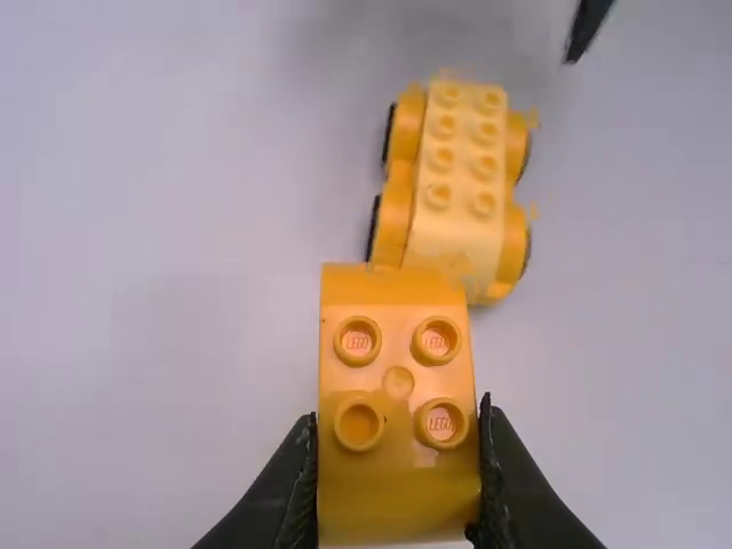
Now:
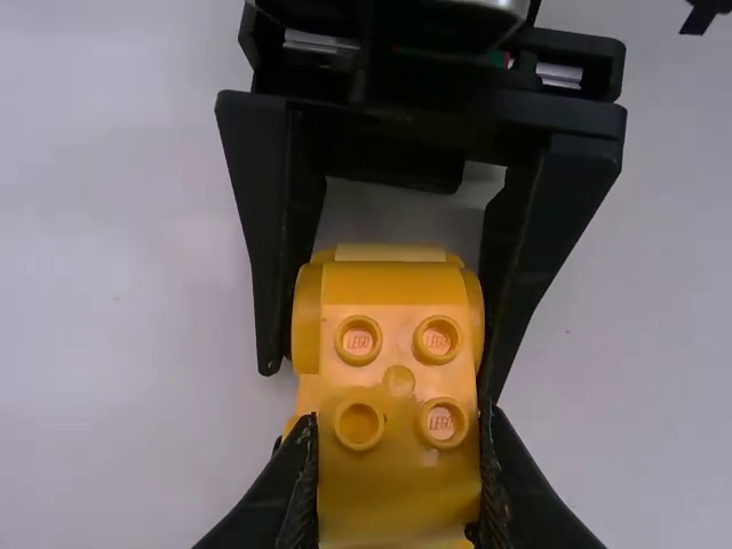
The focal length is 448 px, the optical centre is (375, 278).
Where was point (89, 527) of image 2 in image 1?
[225, 253]
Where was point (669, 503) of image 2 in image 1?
[635, 304]
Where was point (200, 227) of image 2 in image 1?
[311, 80]
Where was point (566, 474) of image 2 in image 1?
[564, 275]
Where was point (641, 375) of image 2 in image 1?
[627, 224]
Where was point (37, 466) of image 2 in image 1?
[189, 212]
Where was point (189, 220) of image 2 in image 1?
[303, 75]
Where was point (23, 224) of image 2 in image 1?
[179, 60]
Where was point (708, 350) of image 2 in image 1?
[680, 217]
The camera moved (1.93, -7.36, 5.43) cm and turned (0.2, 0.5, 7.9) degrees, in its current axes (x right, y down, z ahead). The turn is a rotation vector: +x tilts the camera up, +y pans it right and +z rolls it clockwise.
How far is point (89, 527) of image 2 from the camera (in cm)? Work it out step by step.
Match in image 1: (225, 253)
Lens distortion: small
Without the rotation = (225, 253) rotated by (-0.2, -0.5, -7.9) degrees = (219, 276)
Parallax in y = 276 − 527 = -251 px
Pixels from centre = 276 − 278 = -2 px
Depth = (focal length × move down − pixels from centre × move ahead) ÷ parallax = (448 × (-7.36) − (-2) × 5.43) ÷ (-251) = (-3297.28 − (-10.86)) ÷ (-251) = -3286.42 ÷ (-251) = 13.1 cm
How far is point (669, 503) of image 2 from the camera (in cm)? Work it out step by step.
Match in image 1: (635, 304)
Lens distortion: small
Without the rotation = (635, 304) rotated by (-0.2, -0.5, -7.9) degrees = (631, 270)
Parallax in y = 270 − 503 = -233 px
Pixels from centre = 270 − 278 = -8 px
Depth = (focal length × move down − pixels from centre × move ahead) ÷ parallax = (448 × (-7.36) − (-8) × 5.43) ÷ (-233) = (-3297.28 − (-43.44)) ÷ (-233) = -3253.84 ÷ (-233) = 14.0 cm
